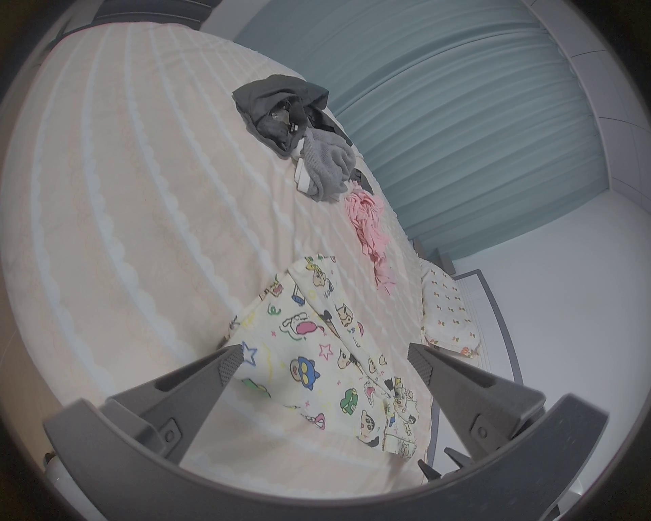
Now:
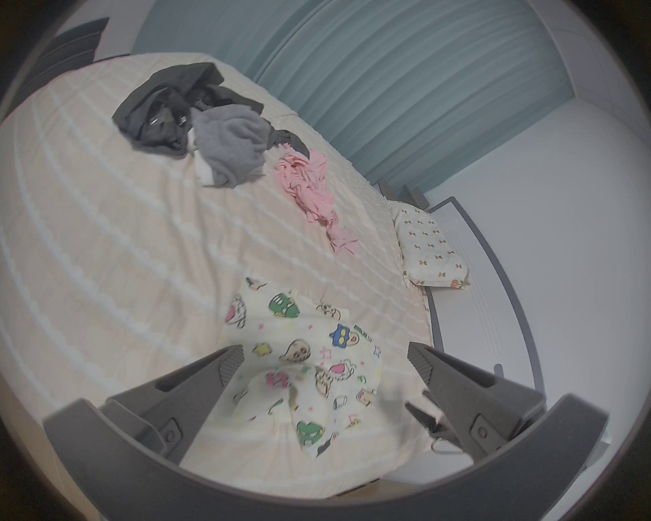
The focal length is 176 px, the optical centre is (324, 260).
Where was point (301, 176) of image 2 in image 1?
[367, 213]
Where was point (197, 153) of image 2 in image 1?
[301, 161]
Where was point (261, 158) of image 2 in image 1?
[344, 186]
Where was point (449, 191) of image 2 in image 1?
[477, 264]
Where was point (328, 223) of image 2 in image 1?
[377, 260]
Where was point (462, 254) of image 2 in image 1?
[478, 325]
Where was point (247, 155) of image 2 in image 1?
[338, 180]
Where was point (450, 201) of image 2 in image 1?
[475, 274]
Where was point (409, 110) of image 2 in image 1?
[459, 181]
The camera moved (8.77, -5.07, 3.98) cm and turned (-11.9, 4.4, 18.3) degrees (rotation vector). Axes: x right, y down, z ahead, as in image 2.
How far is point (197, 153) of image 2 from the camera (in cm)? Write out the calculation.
Same point in image 1: (301, 161)
Lens distortion: too large to triangulate
Depth by eye ~ 25.4 cm
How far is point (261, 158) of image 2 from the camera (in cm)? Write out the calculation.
Same point in image 1: (344, 186)
Lens distortion: too large to triangulate
Depth by eye ~ 35.5 cm
